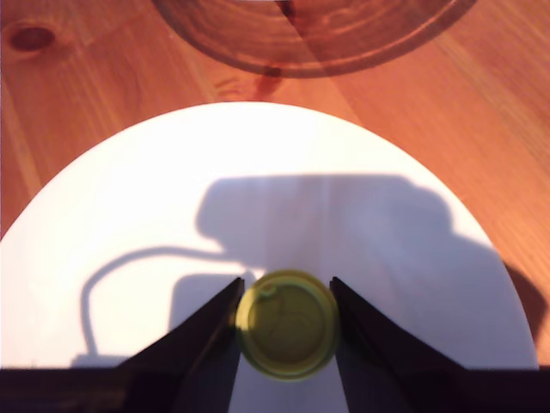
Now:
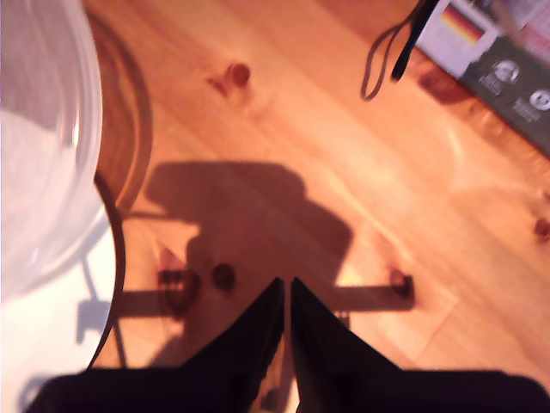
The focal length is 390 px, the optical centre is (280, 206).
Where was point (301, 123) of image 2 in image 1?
out of view
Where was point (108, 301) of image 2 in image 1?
out of view
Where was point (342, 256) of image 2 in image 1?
out of view
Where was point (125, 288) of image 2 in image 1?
out of view
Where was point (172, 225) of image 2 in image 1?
out of view
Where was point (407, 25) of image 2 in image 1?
out of view
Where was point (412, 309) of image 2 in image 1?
out of view
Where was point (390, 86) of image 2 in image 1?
out of view
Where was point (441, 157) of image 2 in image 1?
out of view
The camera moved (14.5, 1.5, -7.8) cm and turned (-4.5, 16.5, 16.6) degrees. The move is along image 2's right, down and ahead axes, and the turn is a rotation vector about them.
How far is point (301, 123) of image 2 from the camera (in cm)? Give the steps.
In image 1: out of view, so can't triangulate
Depth ≈ 25.6 cm
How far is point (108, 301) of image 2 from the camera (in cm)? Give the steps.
In image 1: out of view, so can't triangulate
Depth ≈ 21.5 cm
